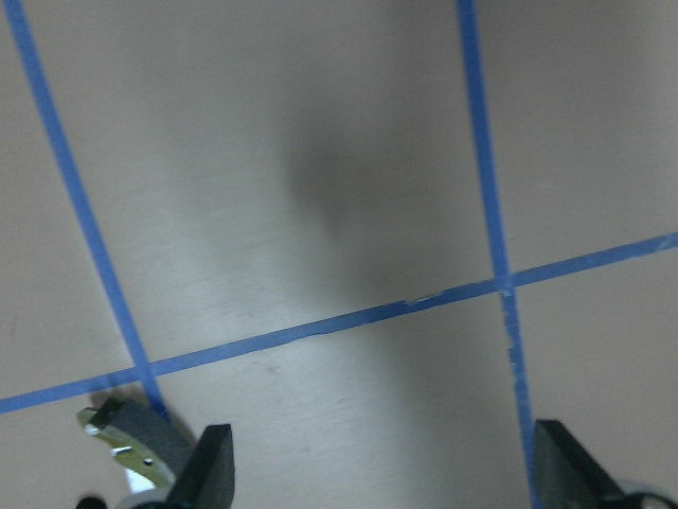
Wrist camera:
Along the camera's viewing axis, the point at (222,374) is 33 centimeters out.
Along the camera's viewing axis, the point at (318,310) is 32 centimeters out.
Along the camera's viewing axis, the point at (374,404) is 34 centimeters out.
